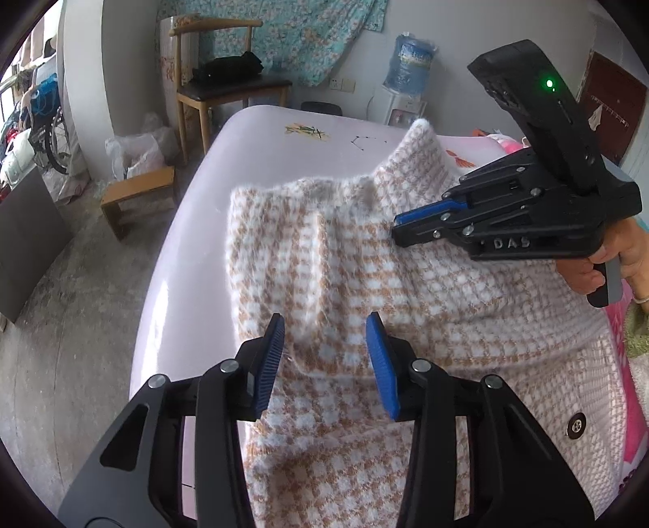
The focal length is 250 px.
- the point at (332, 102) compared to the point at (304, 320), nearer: point at (304, 320)
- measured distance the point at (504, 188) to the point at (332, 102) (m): 1.610
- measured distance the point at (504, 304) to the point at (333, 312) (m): 0.136
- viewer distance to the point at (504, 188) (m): 0.135
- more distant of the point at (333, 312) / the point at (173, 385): point at (333, 312)
